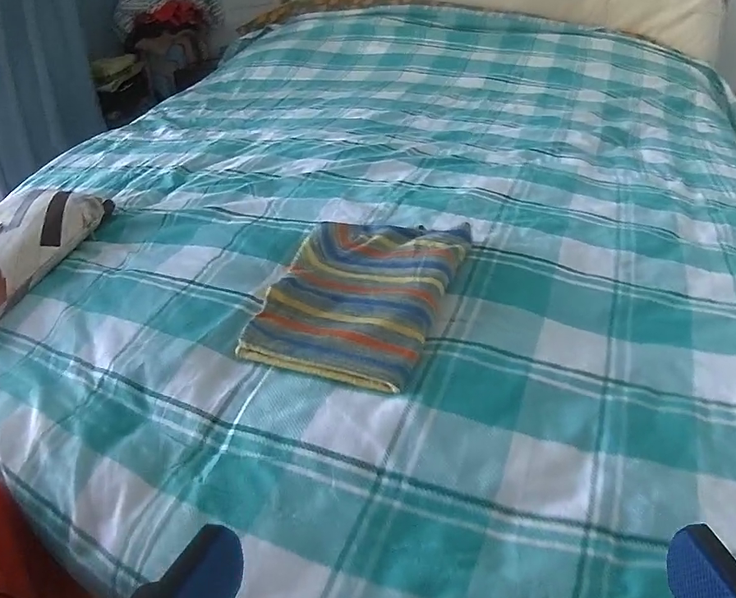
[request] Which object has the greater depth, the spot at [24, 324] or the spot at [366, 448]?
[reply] spot at [24, 324]
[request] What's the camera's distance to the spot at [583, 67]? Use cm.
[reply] 131.0
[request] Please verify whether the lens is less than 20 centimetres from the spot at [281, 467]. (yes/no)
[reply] no
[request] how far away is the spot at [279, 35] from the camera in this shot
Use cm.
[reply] 172.9
